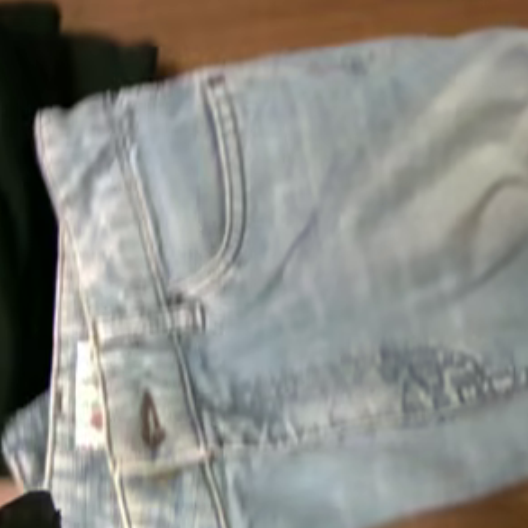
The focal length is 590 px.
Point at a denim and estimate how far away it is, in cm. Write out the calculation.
Pixel: (446, 256)
Edges: (414, 38), (524, 478)
Size in the image = √((524 - 414)² + (478 - 38)²) = 454 px
Physical size ≈ 22.8 cm
Depth = focal length × physical size / size in the image = 590 × 22.8 / 454 = 29.6 cm
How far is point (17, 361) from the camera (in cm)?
27.0
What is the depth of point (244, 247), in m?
0.29
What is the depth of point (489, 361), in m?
0.28
